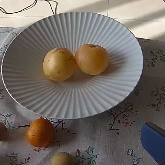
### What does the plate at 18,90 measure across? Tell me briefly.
The width of the plate at 18,90 is 8.1 in.

